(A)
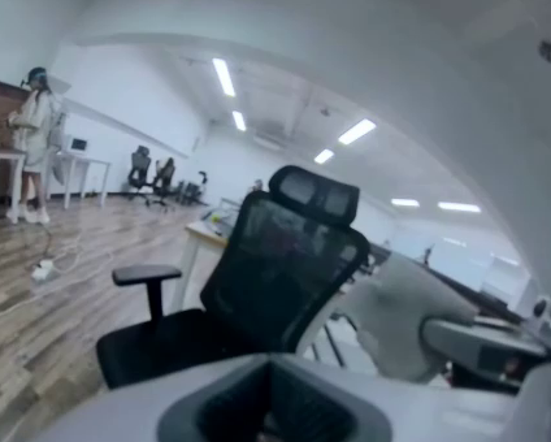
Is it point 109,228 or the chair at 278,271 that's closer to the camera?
chair at 278,271
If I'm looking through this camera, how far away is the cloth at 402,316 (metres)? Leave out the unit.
0.15
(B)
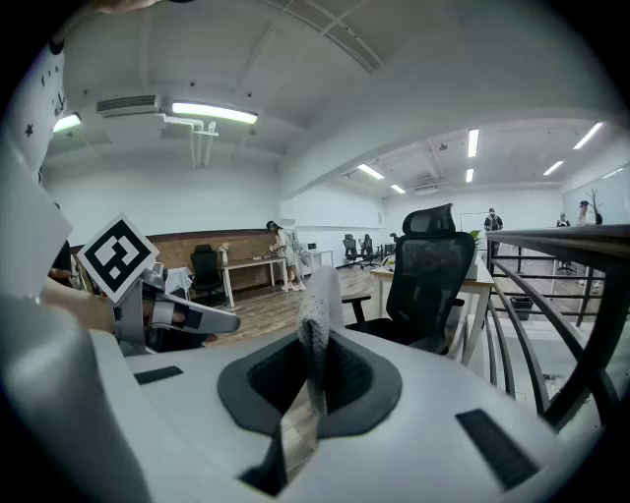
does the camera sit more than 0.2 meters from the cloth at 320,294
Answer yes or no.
No
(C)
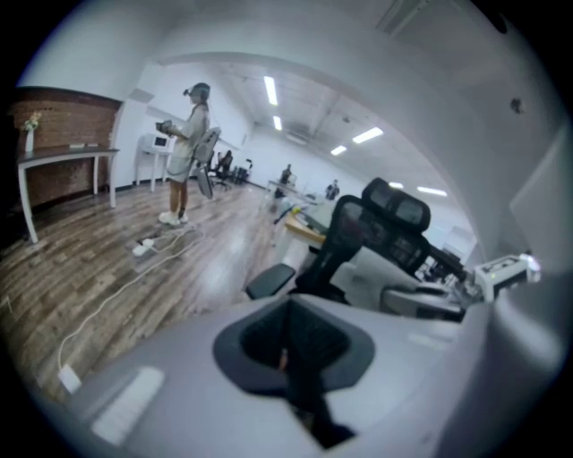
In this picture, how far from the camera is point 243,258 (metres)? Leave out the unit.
1.44
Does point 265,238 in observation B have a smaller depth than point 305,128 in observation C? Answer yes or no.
Yes
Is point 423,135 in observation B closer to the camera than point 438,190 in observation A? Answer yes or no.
Yes
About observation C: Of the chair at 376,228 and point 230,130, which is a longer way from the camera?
point 230,130
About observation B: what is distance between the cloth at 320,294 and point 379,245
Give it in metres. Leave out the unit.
6.10
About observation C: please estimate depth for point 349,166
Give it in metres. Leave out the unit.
5.38
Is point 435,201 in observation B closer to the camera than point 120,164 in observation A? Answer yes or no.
No
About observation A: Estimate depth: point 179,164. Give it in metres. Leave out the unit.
5.67
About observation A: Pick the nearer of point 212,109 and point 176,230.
point 176,230
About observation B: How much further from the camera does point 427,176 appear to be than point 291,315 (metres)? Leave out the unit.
2.67
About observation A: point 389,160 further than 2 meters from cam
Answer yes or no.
Yes
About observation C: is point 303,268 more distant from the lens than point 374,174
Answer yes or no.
No
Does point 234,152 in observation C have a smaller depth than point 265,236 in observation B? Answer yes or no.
No
